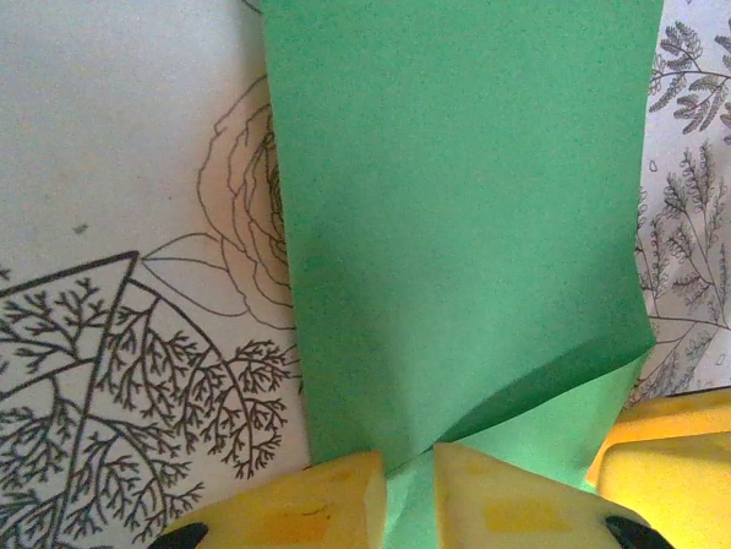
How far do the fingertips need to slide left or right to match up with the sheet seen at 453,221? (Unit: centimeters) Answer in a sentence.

The lateral shift required before the jaws line up with the sheet seen at 453,221 is 0.9 centimetres to the right.

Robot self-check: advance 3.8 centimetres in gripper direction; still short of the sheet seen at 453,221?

No

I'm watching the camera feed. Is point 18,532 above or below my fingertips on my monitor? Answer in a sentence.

In the image, point 18,532 is below the fingertips.

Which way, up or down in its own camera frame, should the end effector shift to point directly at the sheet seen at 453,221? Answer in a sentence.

To be aimed dead at the sheet seen at 453,221, I should move in my camera view up.

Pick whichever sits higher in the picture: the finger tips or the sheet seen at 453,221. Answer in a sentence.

The sheet seen at 453,221 is higher in the picture.

